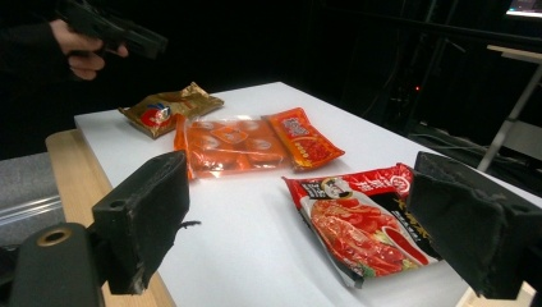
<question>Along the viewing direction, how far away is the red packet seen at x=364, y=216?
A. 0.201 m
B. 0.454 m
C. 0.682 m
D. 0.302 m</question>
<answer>D</answer>
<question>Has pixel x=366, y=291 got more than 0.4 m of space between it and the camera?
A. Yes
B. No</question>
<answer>B</answer>
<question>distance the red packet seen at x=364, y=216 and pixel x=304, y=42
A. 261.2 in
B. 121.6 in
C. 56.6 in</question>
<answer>C</answer>
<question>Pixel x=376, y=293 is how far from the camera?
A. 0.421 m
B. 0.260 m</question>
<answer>B</answer>
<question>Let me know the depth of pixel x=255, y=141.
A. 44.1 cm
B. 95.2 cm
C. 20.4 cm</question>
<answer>A</answer>
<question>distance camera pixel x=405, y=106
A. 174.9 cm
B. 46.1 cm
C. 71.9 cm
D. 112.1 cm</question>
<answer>A</answer>
